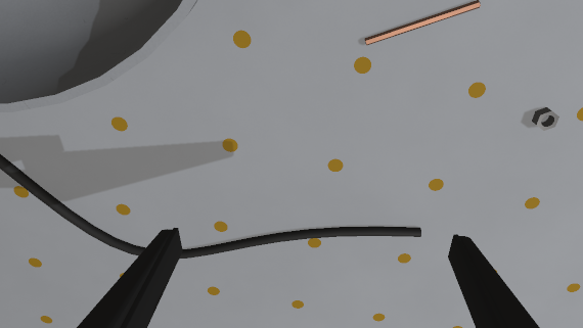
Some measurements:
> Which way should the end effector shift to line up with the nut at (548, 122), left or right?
Right.
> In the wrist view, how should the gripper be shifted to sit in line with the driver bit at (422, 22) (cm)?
Right by 4.6 centimeters, up by 4.9 centimeters.
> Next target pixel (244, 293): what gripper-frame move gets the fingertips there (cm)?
Left by 5.2 centimeters, down by 13.1 centimeters, forward by 8.5 centimeters.
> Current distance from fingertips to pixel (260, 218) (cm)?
About 11.3 centimeters.
